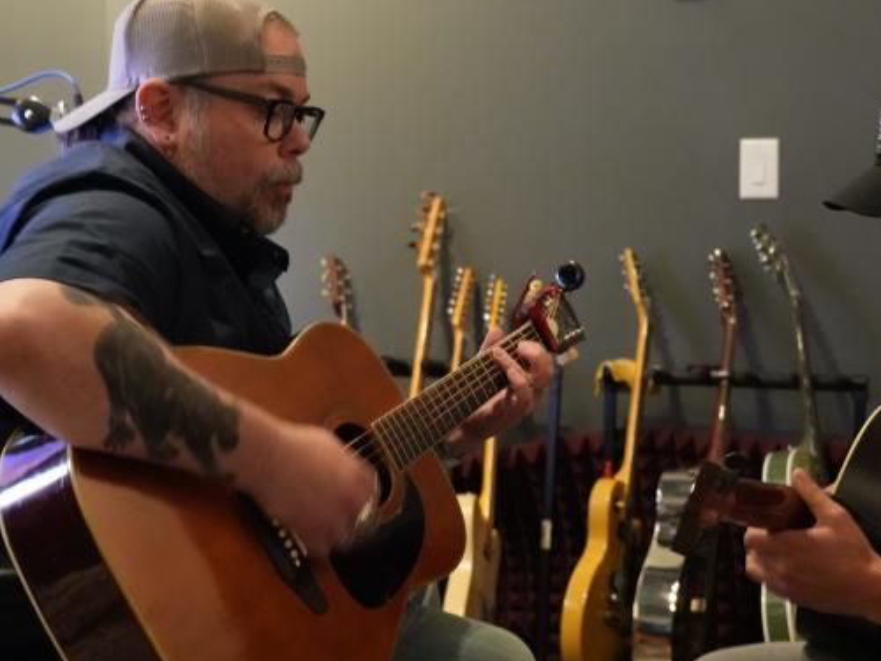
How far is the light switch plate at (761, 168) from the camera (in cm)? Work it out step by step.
Opposite edges: (759, 137), (759, 200)
True size: about 15.2 cm
Size in the image = 200 - 137 = 63 px
Focal length: about 1410 px
Depth = focal length * true size / size in the image = 1410 * 15.2 / 63 = 340.2 cm
